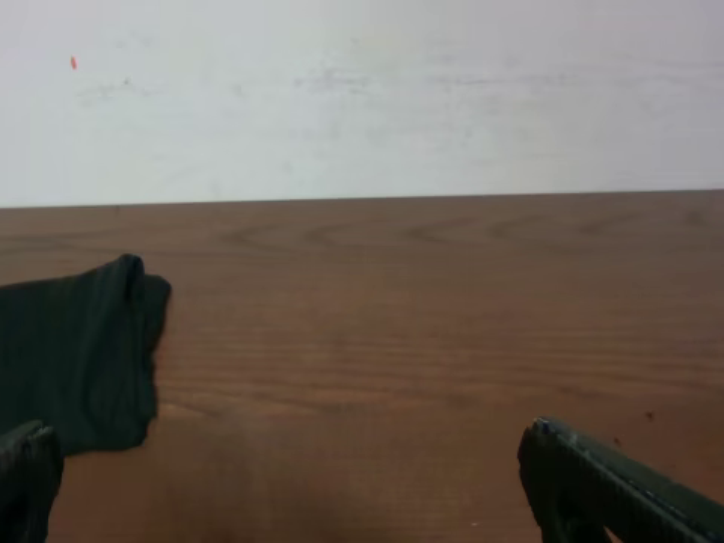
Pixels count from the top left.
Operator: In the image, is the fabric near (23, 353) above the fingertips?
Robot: Yes.
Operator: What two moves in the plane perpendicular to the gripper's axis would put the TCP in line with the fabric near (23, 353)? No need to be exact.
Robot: It's 7 inches left and 5 inches down.
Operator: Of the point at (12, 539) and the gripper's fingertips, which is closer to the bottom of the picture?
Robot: The point at (12, 539) is nearer the bottom of the picture than the gripper's fingertips.
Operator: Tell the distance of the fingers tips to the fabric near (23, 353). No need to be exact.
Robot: Close to 12 inches.
